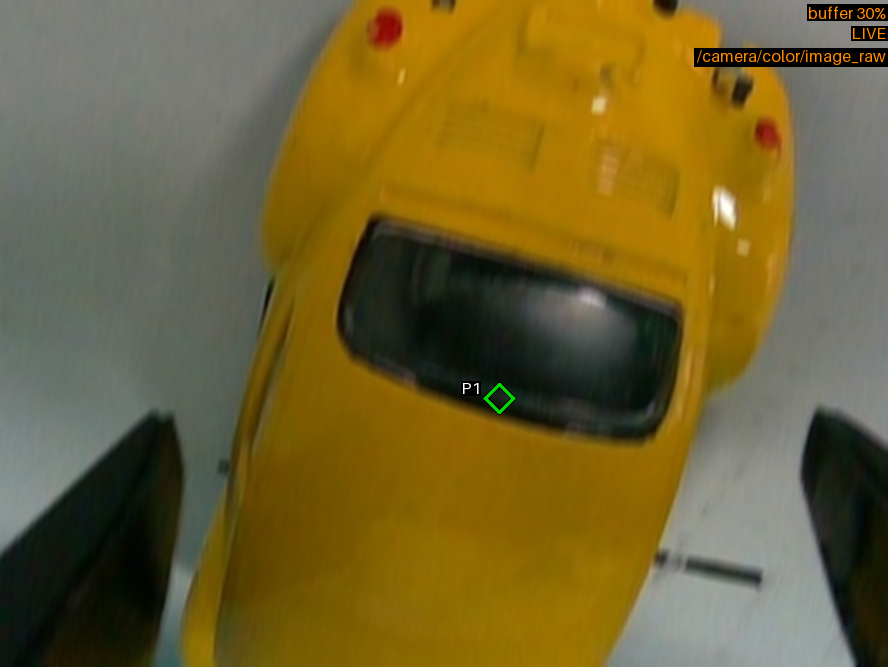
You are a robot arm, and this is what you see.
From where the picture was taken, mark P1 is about three inches away.
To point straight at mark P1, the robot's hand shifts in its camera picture up.
